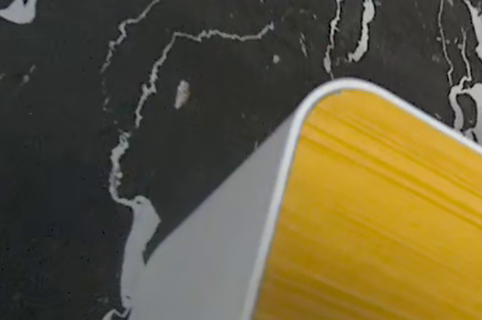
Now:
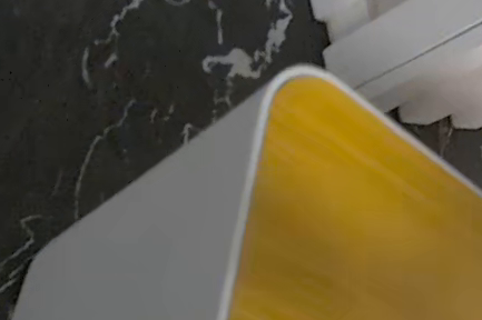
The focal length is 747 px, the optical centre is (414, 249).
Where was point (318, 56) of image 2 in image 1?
out of view
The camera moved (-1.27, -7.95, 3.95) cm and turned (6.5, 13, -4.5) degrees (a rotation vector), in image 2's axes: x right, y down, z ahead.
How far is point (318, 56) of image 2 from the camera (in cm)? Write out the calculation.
Match in image 1: out of view, so can't triangulate
Depth by eye ≈ 27.3 cm
